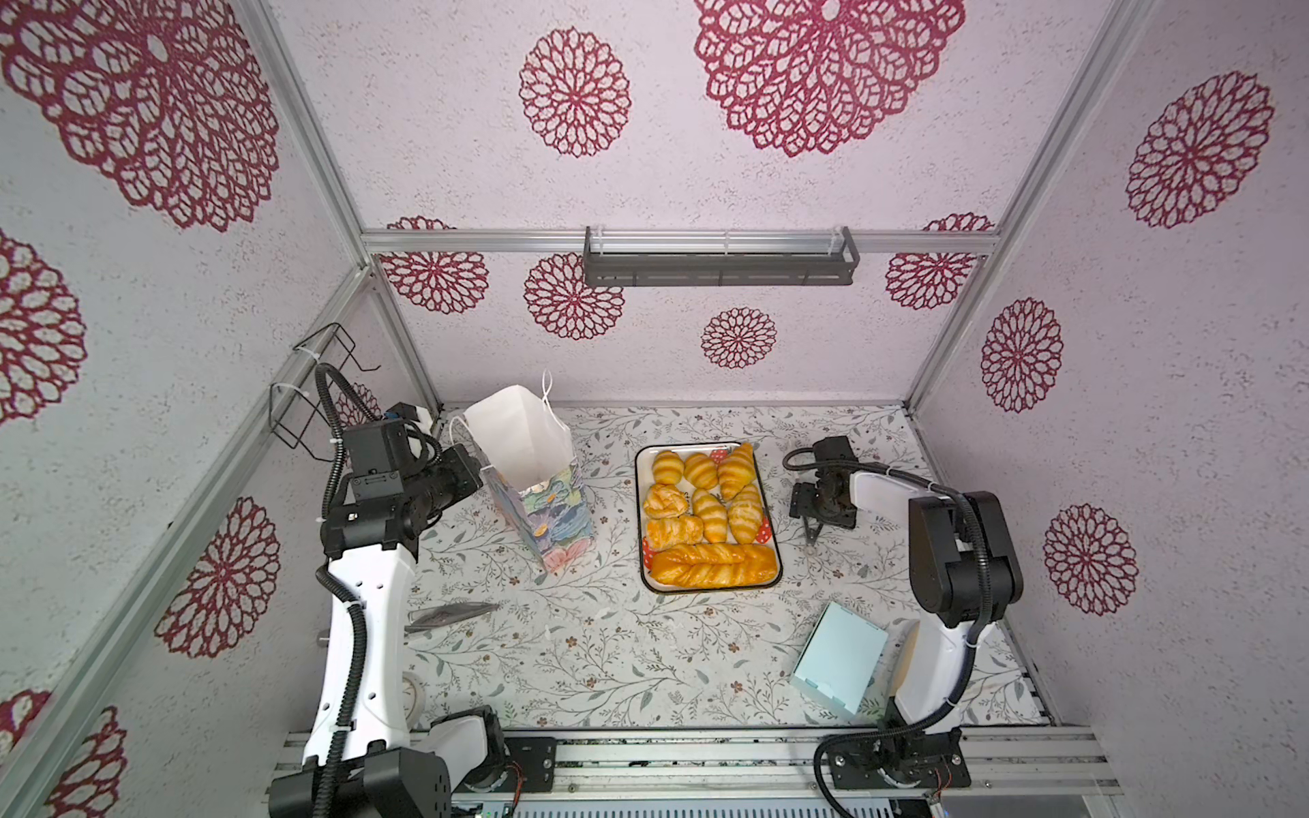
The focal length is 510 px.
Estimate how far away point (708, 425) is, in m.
1.201
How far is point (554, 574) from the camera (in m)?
0.959
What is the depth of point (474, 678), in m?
0.839
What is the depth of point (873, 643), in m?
0.840
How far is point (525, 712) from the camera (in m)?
0.808
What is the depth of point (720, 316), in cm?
110.4
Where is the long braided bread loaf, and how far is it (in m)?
(685, 565), 0.926 m
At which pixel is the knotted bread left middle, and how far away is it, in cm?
(660, 500), 101.3 cm
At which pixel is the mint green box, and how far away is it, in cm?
(841, 647), 83.8 cm
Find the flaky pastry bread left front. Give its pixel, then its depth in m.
(664, 531), 0.968 m
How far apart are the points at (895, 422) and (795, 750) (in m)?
0.767
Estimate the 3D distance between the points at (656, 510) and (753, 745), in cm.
42.8
